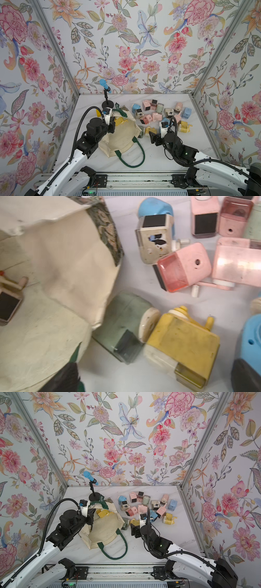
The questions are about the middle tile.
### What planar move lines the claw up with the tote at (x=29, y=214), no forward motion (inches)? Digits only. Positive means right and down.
[-4.9, -2.3]

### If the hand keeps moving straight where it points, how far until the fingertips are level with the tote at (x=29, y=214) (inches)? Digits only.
4.7

